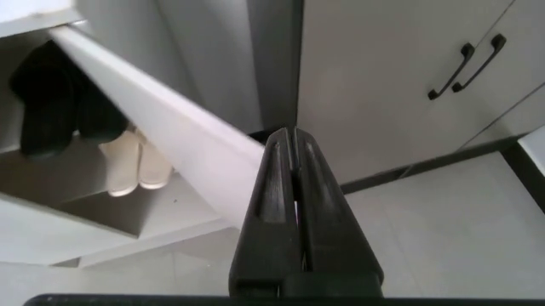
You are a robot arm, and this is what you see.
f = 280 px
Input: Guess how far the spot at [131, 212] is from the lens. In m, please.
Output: About 0.863 m
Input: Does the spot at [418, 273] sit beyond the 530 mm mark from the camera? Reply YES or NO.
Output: YES
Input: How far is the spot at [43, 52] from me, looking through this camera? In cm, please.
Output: About 46.7 cm
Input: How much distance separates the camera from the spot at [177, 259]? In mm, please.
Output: About 908 mm
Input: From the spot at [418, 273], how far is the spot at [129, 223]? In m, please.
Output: About 0.921 m
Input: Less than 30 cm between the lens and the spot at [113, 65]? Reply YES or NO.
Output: YES
